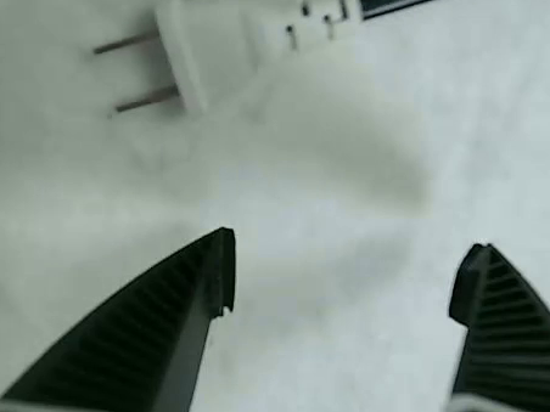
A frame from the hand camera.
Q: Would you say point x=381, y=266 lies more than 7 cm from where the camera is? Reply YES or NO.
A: YES
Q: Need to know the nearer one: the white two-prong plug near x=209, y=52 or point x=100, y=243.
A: The white two-prong plug near x=209, y=52, I think.
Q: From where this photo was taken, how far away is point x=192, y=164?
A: The camera is 13.4 cm from point x=192, y=164.
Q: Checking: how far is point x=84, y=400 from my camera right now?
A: It's 8.1 cm away.
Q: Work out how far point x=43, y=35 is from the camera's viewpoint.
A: Point x=43, y=35 sits about 12.0 cm away.
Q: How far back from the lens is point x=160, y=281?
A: Roughly 10.9 cm.
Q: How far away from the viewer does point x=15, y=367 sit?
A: Maybe 16.0 cm.
